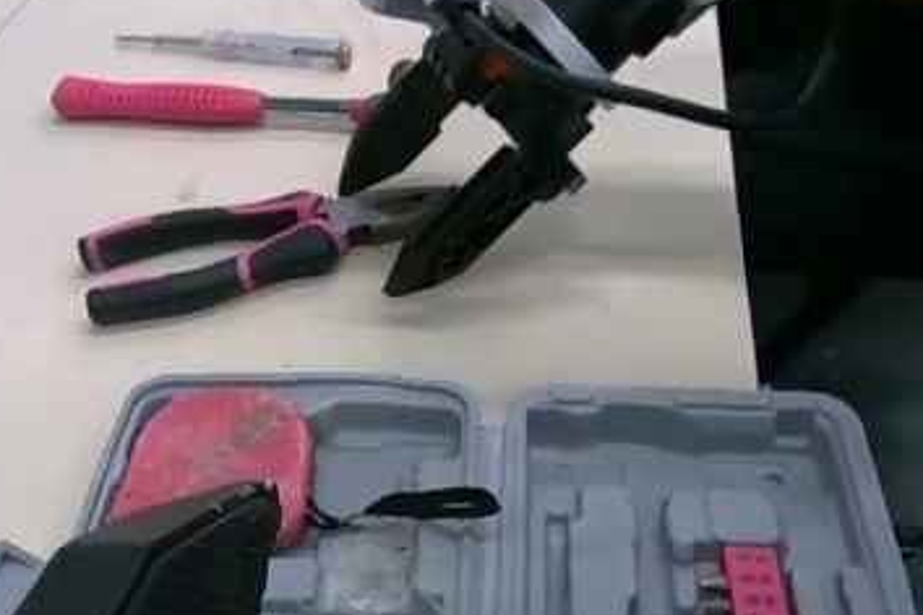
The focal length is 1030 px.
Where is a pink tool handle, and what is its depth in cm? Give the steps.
Pixel: (82, 97)
Endpoints: (50, 96), (261, 106)
Apparent size = sqrt((261 - 50)^2 + (106 - 96)^2) = 211 px
Actual size: about 10.4 cm
Depth = focal length * actual size / apparent size = 1030 * 10.4 / 211 = 50.8 cm
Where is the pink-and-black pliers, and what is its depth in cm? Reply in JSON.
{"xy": [301, 233], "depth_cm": 41.3}
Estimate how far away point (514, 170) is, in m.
0.383
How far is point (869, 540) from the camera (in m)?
0.310
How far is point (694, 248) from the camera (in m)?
0.428
